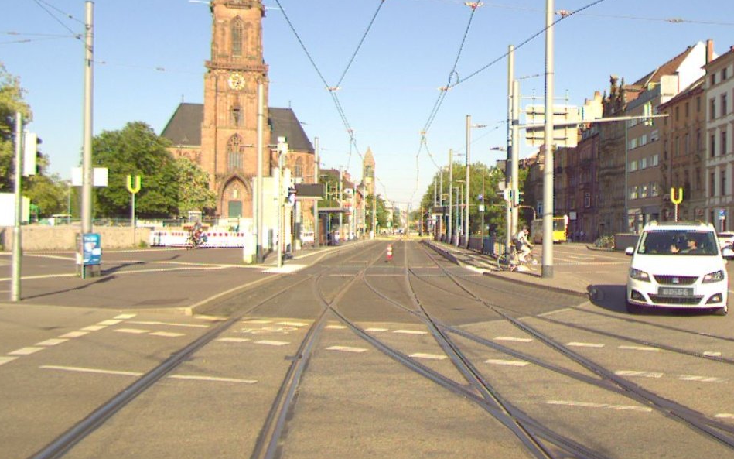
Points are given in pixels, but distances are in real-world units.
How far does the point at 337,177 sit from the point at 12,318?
60.0m

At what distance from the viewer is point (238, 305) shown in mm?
15282

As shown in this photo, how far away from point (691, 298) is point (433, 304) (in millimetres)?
4846

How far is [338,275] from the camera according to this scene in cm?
2417

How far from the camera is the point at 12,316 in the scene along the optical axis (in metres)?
13.2

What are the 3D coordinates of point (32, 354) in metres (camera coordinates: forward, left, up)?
(9.51, 3.88, -1.41)

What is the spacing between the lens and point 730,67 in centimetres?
6376

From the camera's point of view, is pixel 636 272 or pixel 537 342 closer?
pixel 537 342

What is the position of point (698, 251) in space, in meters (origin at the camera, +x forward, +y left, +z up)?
(13.83, -6.29, -0.41)

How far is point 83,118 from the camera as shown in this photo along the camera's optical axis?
2311 cm

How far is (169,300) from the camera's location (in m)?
15.3

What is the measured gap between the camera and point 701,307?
45.0 ft

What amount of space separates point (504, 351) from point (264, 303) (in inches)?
297

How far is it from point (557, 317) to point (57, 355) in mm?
7527

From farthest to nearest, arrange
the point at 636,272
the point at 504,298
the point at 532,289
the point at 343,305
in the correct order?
the point at 532,289 → the point at 504,298 → the point at 343,305 → the point at 636,272

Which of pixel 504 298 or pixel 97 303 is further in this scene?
pixel 504 298

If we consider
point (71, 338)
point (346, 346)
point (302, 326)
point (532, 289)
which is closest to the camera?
point (346, 346)

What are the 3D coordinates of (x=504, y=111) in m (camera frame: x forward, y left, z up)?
(32.29, -5.96, 4.87)

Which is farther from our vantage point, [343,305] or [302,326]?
[343,305]

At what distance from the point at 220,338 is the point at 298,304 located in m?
4.28

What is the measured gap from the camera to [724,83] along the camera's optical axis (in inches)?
2555

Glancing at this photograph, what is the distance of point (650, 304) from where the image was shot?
14.4m

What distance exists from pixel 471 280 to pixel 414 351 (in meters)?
12.3
